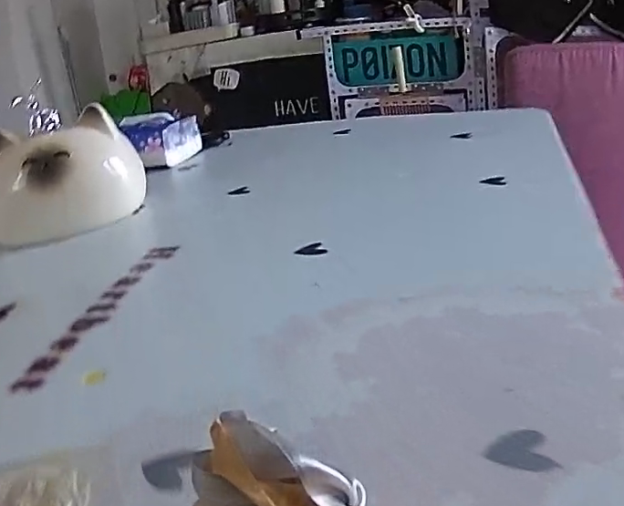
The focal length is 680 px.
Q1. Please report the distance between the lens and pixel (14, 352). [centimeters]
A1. 42.8 centimeters, roughly.

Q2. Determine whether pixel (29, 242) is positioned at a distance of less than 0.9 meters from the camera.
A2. yes

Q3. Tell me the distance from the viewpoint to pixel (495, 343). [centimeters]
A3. 34.4 centimeters or so.

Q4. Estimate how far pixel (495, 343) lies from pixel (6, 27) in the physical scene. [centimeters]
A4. approx 216.3 centimeters

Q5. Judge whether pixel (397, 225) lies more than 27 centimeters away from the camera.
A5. yes

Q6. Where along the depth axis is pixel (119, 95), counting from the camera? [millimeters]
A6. It's about 2411 millimeters away.

